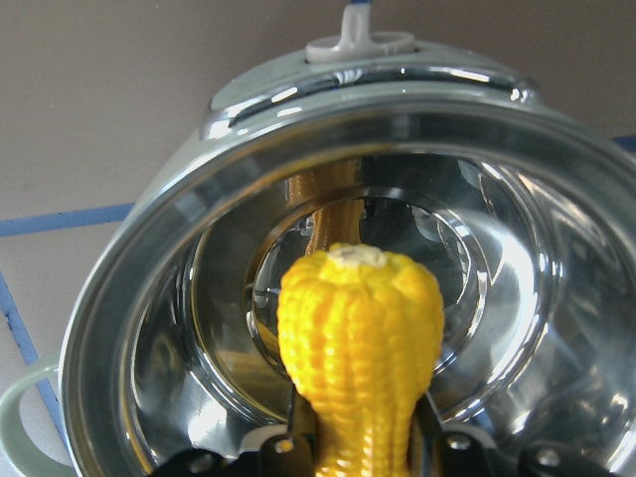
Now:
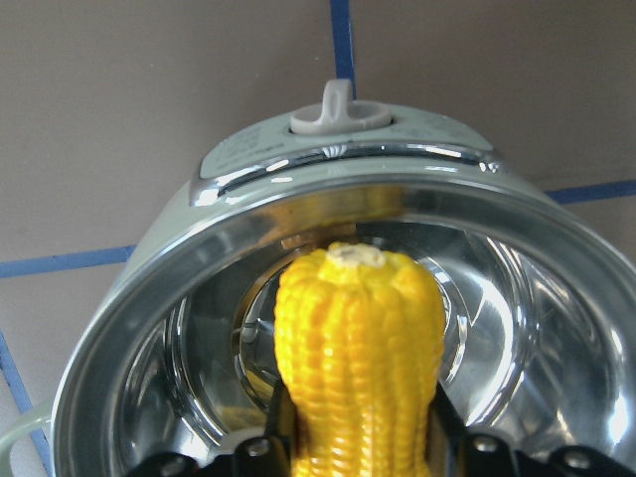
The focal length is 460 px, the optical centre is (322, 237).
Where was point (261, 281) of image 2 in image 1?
[275, 233]
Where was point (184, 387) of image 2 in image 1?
[194, 338]
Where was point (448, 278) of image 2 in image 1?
[469, 232]
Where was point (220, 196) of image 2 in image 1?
[230, 127]
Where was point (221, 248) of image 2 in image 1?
[233, 180]
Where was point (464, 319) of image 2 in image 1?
[484, 275]
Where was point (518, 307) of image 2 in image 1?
[543, 260]
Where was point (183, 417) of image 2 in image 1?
[192, 371]
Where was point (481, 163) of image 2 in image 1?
[514, 89]
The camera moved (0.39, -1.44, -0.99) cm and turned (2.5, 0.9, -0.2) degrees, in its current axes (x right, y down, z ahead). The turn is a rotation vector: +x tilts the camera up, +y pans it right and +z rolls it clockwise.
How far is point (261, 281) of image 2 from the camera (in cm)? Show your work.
Match in image 1: (275, 233)
Lens distortion: small
Corrected for the turn = (275, 233) rotated by (-2.5, -0.9, 0.2) degrees = (268, 253)
Disparity in y = 253 - 281 = -28 px
Pixels from centre = 253 - 237 = 16 px
Depth = (focal length * move down - pixels from centre * move ahead) / disparity = (460 * (-1.44) - 16 * (-0.99)) / (-28) = (-662.4 - (-15.84)) / (-28) = -646.56 / (-28) = 23.1 cm
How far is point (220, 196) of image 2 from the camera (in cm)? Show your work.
Match in image 1: (230, 127)
Lens distortion: small
Corrected for the turn = (230, 127) rotated by (-2.5, -0.9, 0.2) degrees = (224, 147)
Disparity in y = 147 - 196 = -49 px
Pixels from centre = 147 - 237 = -90 px
Depth = (focal length * move down - pixels from centre * move ahead) / disparity = (460 * (-1.44) - (-90) * (-0.99)) / (-49) = (-662.4 - 89.1) / (-49) = -751.5 / (-49) = 15.3 cm
